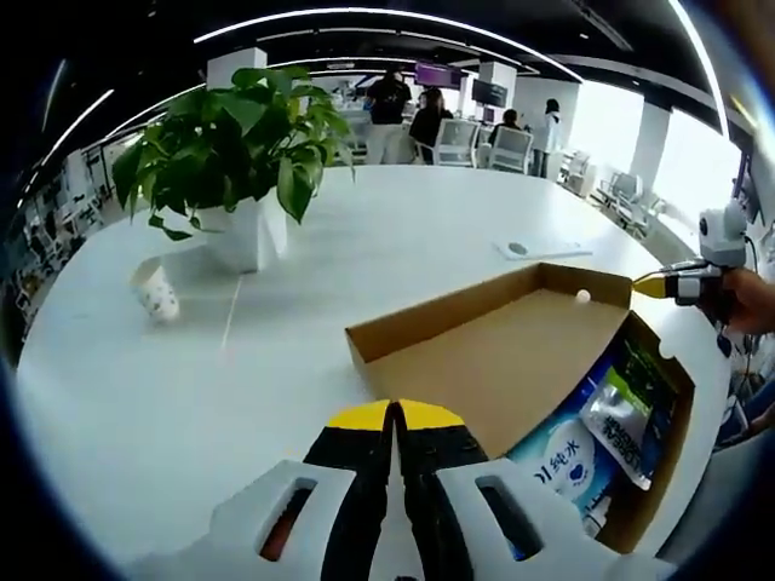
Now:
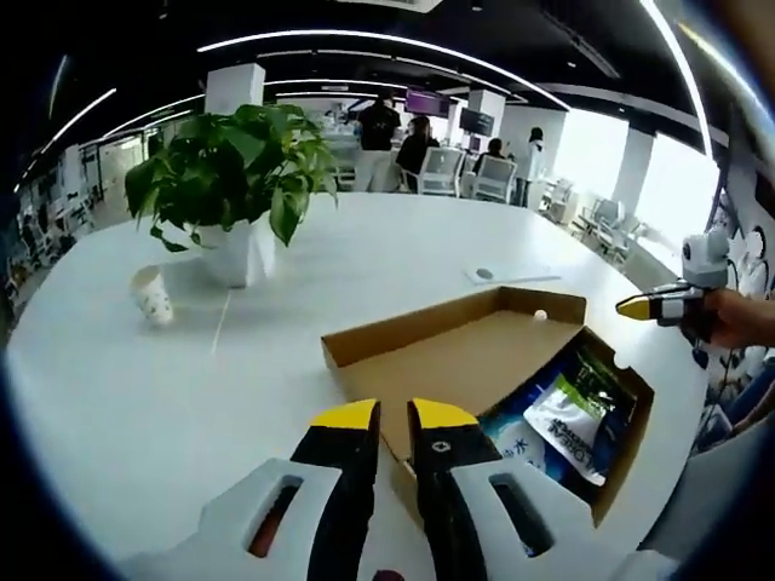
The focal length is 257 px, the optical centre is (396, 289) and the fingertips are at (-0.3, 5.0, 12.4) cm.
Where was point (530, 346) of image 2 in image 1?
[577, 332]
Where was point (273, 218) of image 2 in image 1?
[281, 193]
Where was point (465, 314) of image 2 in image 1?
[508, 293]
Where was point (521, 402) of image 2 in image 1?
[575, 399]
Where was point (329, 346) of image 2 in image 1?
[355, 339]
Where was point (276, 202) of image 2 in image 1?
[284, 174]
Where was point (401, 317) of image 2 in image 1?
[437, 301]
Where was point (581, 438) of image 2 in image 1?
[632, 438]
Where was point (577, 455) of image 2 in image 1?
[627, 457]
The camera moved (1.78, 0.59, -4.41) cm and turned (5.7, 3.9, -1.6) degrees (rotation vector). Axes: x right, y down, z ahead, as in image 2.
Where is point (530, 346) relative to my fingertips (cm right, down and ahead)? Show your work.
Same point in image 1: (577, 332)
Lens distortion: too large to triangulate
Depth by eye ≈ 26.0 cm
Right of the camera ≈ 15.4 cm
Down from the camera ≈ 6.6 cm
From the fingertips = (right, down, depth) − fingertips = (15.4, 6.6, 26.0) − (-0.3, 5.0, 12.4) = (15.7, 1.6, 13.6) cm
Between the fingers? no
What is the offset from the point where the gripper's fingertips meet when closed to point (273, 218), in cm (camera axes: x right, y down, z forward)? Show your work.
Same point in image 1: (281, 193)
Lens distortion: too large to triangulate
Depth by eye ≈ 26.7 cm
Right of the camera ≈ -14.4 cm
Down from the camera ≈ -8.2 cm
From the fingertips = (right, down, depth) − fingertips = (-14.4, -8.2, 26.7) − (-0.3, 5.0, 12.4) = (-14.1, -13.2, 14.3) cm
Between the fingers? no
